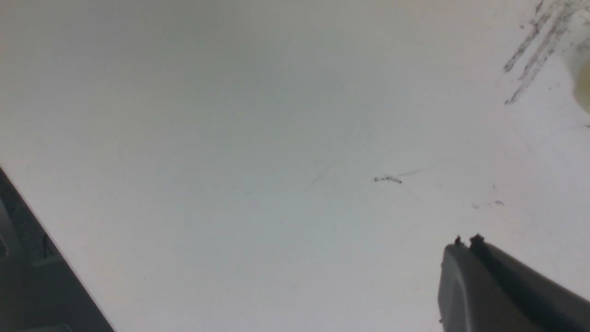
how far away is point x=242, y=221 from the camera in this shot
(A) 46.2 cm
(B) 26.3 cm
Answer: B
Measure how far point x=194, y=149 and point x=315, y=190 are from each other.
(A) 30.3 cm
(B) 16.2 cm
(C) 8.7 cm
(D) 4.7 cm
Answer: C
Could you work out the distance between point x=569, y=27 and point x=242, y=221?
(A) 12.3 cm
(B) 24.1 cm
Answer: B
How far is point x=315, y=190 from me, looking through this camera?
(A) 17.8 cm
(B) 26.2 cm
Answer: B
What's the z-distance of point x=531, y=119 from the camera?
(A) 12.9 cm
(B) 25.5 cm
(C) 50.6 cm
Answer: B
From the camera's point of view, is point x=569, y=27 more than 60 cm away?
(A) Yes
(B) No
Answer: B
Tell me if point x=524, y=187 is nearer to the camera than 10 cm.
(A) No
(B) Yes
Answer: A
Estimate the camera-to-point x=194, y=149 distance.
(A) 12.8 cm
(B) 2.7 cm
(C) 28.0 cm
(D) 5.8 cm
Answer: C
